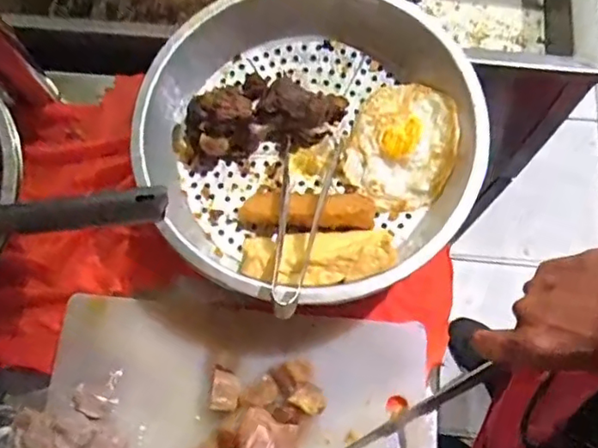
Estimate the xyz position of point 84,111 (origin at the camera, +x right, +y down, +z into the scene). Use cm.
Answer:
(-20.0, -10.5, 52.9)

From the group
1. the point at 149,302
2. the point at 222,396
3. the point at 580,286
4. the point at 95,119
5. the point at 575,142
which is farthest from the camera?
the point at 575,142

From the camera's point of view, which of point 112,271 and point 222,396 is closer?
point 222,396

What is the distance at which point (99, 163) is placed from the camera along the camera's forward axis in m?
0.508

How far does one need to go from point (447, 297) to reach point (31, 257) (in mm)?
356

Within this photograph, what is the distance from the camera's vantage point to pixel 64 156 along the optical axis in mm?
512

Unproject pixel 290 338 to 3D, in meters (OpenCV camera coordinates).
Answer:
(-0.007, 0.093, 0.457)

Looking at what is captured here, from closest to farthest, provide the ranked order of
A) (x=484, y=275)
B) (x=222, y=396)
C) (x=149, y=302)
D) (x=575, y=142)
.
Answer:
(x=222, y=396) < (x=149, y=302) < (x=484, y=275) < (x=575, y=142)

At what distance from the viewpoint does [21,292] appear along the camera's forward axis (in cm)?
48.5

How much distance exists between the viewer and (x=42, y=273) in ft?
1.592

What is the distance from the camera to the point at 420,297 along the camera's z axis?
480 millimetres

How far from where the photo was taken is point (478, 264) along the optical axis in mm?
1347

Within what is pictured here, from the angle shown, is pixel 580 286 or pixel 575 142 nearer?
pixel 580 286

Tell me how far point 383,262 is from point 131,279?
0.725 ft

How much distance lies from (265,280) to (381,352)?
126 millimetres

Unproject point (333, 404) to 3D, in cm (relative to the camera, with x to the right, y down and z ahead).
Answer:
(2.8, 14.4, 45.2)

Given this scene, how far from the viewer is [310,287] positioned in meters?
0.398

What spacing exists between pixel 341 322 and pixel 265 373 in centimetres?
7.3

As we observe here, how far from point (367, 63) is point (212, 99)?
149 mm

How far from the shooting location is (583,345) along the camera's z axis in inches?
14.22

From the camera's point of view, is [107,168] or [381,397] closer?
[381,397]

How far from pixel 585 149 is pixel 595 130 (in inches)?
2.47

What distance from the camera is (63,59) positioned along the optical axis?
1.772ft
